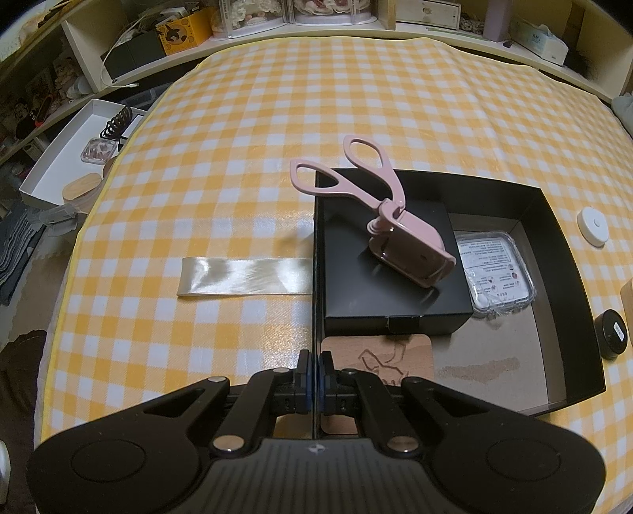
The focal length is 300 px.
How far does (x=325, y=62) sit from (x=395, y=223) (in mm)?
395

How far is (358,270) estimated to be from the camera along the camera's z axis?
18.8cm

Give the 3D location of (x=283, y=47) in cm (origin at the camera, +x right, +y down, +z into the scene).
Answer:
(-5.7, -43.9, 40.3)

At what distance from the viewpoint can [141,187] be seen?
278 mm

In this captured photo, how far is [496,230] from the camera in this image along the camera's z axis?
236 mm

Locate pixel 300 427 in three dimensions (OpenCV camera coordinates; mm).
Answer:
(-10, 95, 187)

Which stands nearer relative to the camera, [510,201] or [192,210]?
[510,201]

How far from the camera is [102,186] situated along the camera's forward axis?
0.285 m

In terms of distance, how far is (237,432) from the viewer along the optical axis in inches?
2.38

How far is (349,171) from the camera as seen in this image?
0.197 meters

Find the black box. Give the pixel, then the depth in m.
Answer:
(567, 254), 0.166 m

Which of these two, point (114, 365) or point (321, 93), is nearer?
point (114, 365)

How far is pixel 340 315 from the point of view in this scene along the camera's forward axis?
0.176 meters

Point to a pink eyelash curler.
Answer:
(379, 209)

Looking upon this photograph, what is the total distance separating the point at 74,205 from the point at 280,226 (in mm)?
420

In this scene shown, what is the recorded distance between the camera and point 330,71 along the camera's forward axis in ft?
1.179

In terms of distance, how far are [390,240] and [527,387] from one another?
17.0 cm

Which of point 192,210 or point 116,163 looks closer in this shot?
point 192,210

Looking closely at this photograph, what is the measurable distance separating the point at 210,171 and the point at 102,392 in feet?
0.795
